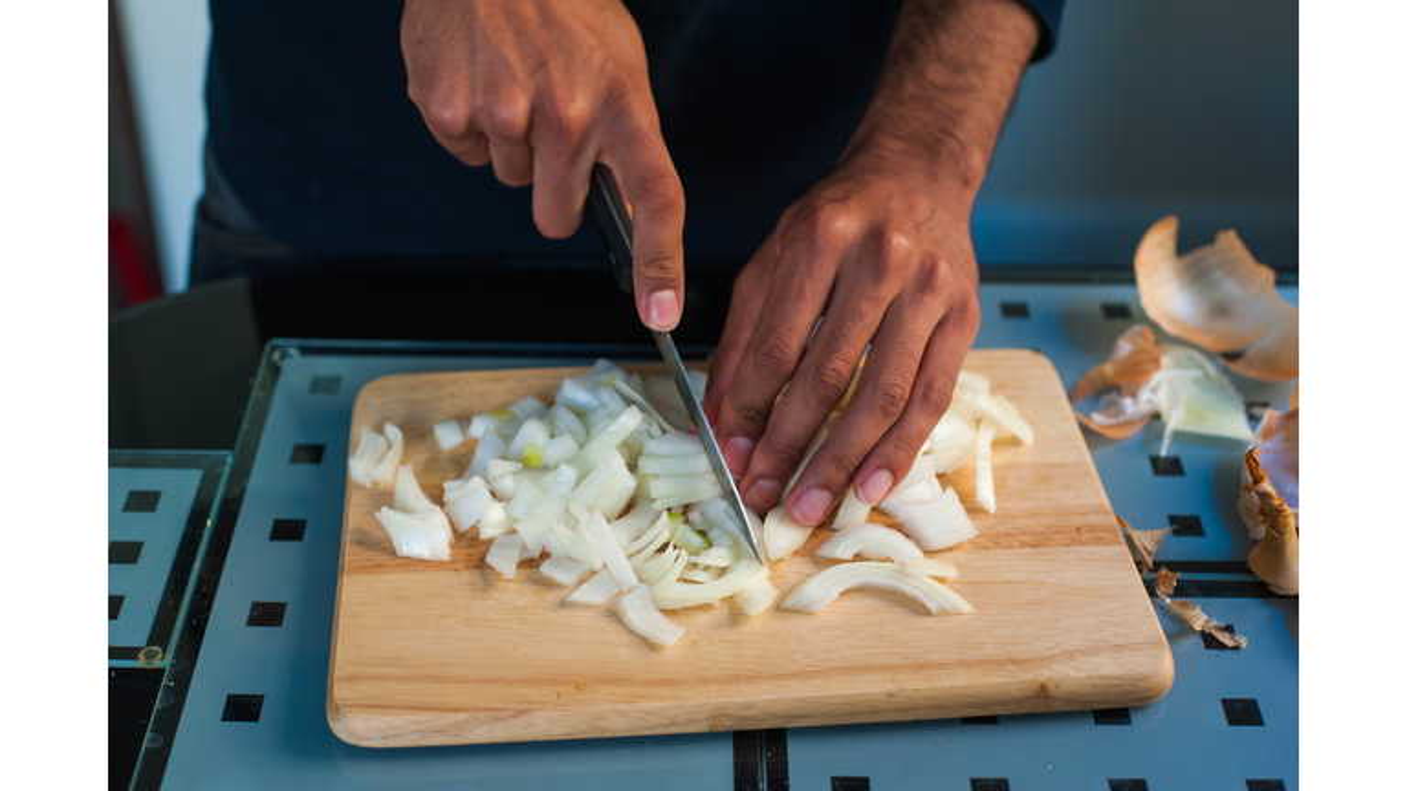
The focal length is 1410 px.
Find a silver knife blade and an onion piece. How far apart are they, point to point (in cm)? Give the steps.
Silver knife blade: at (708, 440), depth: about 52.5 cm
Onion piece: at (872, 579), depth: about 49.9 cm
Difference across the image: about 7.6 cm
Depth difference = 52.5 - 49.9 = 2.6 cm
Total distance = sqrt(difference across the image^2 + depth difference^2) = sqrt(7.6^2 + 2.6^2) = 8.0 cm
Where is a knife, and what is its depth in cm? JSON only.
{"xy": [623, 277], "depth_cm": 51.3}
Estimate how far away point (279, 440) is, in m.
0.576
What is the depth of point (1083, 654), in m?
0.479
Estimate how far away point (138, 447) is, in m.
0.571
